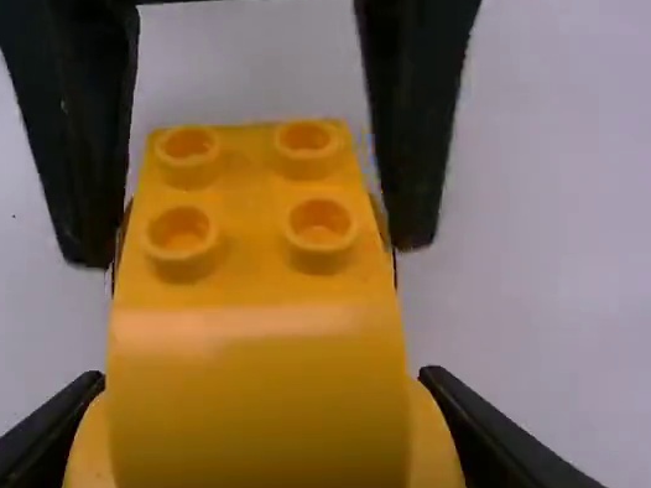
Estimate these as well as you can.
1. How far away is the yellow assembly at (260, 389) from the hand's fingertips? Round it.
4 centimeters in a straight line.
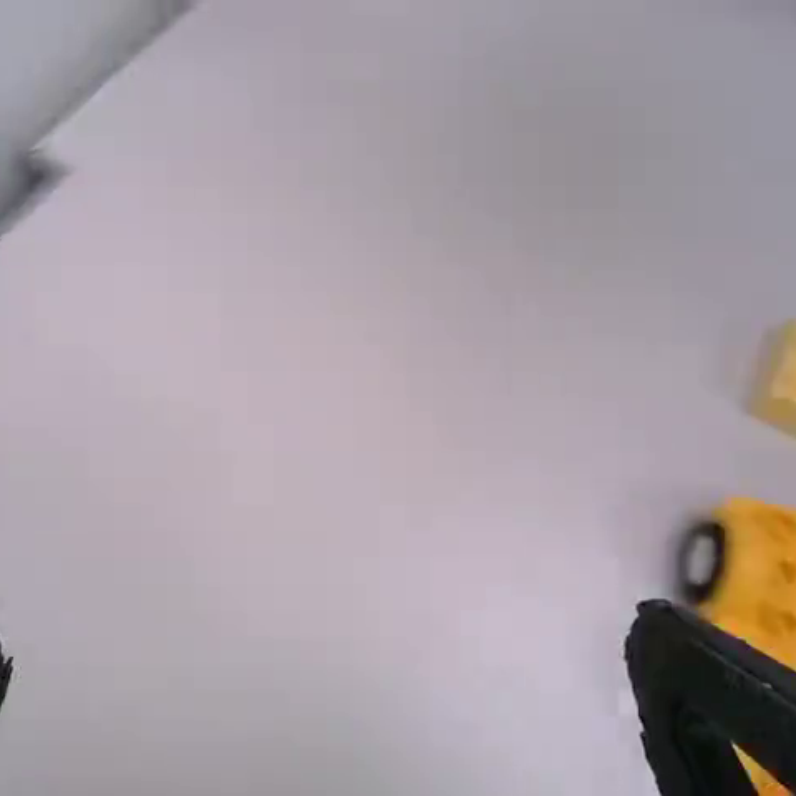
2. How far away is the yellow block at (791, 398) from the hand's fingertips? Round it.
23 centimeters in a straight line.
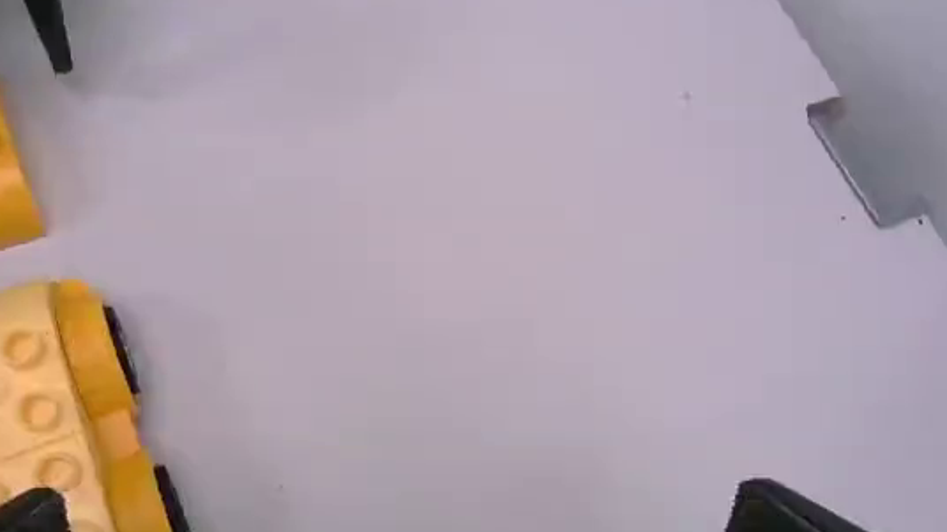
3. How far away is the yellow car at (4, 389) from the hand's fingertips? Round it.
12 centimeters in a straight line.
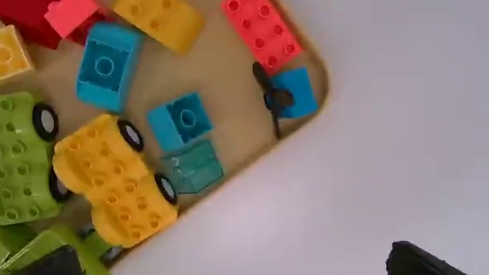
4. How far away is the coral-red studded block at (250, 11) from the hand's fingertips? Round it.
19 centimeters in a straight line.
